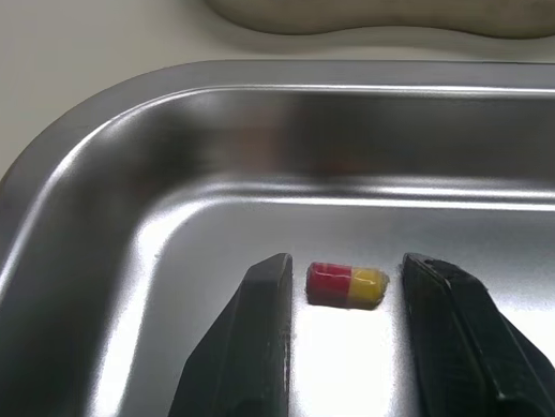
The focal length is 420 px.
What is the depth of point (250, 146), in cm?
11.4
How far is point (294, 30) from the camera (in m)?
0.150
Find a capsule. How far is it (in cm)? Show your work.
Position in the image: (334, 285)
Edge pixels: (307, 282), (384, 290)
Apparent size = sqrt((384 - 307)^2 + (290 - 282)^2) = 77 px
Real size ≈ 1.8 cm
Depth = focal length * real size / apparent size = 420 * 1.8 / 77 = 9.8 cm
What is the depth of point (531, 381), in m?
0.060
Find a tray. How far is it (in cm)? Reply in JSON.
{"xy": [124, 228], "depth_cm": 10.7}
